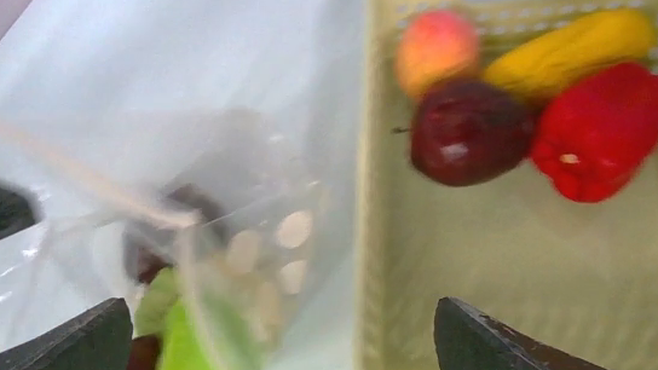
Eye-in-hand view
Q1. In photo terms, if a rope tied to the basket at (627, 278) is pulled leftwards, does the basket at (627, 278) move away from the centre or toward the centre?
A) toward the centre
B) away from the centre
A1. A)

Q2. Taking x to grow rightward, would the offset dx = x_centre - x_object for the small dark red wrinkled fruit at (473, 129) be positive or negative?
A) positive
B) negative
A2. B)

